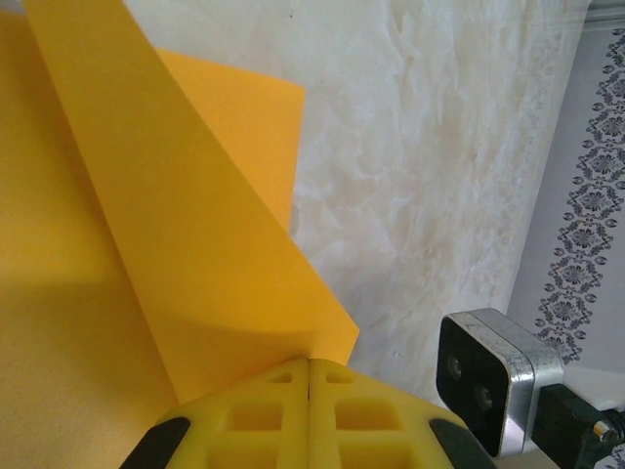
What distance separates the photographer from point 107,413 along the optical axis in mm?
90

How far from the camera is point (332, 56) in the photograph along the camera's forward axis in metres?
0.128

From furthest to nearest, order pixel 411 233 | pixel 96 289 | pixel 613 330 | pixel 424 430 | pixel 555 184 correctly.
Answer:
pixel 555 184, pixel 613 330, pixel 411 233, pixel 96 289, pixel 424 430

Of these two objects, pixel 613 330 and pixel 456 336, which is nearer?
pixel 456 336

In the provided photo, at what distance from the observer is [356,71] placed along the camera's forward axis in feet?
0.461

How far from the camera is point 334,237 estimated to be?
0.153 metres

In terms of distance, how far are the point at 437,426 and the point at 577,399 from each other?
0.090 meters

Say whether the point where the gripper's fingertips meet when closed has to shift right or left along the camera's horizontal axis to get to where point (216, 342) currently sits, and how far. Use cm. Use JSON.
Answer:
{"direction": "left", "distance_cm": 2.1}

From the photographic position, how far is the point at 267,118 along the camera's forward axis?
0.108 metres

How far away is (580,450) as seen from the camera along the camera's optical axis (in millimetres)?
117

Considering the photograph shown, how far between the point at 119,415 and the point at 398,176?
150mm

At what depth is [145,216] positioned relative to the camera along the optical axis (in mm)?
75

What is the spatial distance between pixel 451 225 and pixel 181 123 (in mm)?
238

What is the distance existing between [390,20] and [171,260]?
0.428 feet

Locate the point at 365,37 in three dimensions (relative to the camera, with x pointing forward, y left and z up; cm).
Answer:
(14.0, -2.2, 7.3)

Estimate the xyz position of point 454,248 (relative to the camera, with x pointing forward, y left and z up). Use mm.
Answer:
(291, -113, -8)

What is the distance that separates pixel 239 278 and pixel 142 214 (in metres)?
0.023

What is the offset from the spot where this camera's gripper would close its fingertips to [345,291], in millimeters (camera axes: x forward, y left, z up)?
(76, -16, 11)

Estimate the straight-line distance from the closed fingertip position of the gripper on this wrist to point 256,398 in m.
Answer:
0.024

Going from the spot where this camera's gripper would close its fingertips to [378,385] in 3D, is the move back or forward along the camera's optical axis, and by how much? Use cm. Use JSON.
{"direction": "back", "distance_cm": 1.7}

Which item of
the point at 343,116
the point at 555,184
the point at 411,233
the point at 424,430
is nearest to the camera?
the point at 424,430

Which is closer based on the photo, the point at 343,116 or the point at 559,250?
the point at 343,116

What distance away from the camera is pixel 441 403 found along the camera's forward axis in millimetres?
356

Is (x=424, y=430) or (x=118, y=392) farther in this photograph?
(x=118, y=392)

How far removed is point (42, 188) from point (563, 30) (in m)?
0.581

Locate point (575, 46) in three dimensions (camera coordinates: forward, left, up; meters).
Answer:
(0.565, -0.401, 0.284)

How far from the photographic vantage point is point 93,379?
0.086 meters
